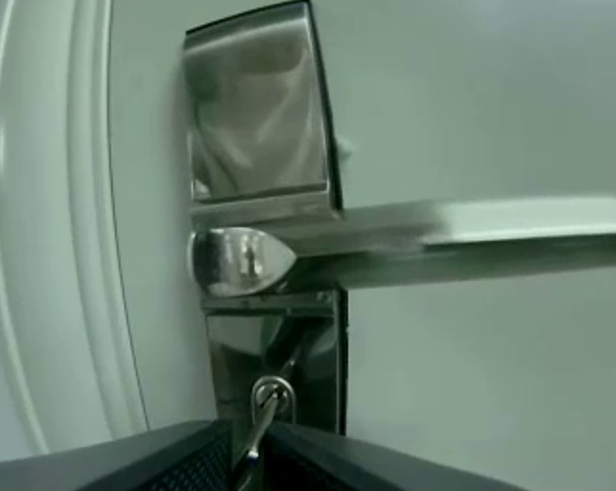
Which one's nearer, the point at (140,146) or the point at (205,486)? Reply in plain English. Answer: The point at (205,486), I think.
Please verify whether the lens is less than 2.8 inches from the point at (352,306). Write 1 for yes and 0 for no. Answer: 0
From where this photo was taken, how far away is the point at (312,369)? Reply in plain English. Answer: 4.8 inches or so.
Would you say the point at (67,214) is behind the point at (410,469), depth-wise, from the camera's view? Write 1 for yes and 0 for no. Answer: 1
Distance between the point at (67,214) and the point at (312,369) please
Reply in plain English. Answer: 6.6 inches
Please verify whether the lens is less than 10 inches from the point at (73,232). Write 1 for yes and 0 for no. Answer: 1
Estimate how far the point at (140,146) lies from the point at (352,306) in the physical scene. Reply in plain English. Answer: Best guess: 5.5 inches.
